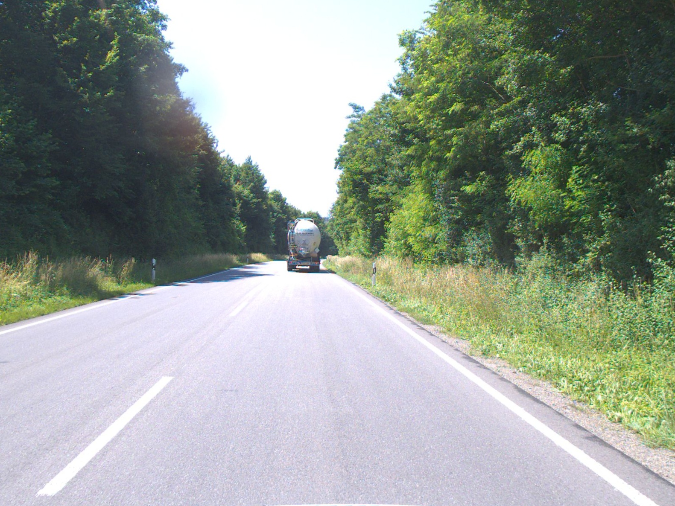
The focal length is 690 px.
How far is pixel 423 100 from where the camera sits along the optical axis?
25108 mm

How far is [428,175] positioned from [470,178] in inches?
266

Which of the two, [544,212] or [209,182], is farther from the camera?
[209,182]

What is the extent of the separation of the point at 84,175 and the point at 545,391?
32.8 meters

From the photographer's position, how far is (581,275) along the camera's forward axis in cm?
1751

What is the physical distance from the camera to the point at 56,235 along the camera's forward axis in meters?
31.8

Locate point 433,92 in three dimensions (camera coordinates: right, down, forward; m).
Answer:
(3.37, -5.41, 24.45)

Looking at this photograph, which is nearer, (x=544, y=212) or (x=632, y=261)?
(x=632, y=261)

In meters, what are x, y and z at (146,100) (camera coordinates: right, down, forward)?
(-11.31, -8.63, 40.50)

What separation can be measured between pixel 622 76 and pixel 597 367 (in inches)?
332

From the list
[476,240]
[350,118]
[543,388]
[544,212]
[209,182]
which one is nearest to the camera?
[543,388]

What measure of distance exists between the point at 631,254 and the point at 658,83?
371 cm

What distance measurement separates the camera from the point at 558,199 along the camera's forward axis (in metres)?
19.4

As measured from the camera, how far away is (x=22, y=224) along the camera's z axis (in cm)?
2821

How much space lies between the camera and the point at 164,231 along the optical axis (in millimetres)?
49772

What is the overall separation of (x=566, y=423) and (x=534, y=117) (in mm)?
15606

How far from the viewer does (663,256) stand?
567 inches

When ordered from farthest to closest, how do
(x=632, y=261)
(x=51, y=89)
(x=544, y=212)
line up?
(x=51, y=89) → (x=544, y=212) → (x=632, y=261)

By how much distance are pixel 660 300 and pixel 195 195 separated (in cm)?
6443

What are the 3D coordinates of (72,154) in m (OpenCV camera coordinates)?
(-14.21, -5.05, 36.62)

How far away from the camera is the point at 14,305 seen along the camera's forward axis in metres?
16.4

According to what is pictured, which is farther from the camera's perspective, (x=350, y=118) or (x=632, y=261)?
(x=350, y=118)

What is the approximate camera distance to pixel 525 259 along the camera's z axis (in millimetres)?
22722
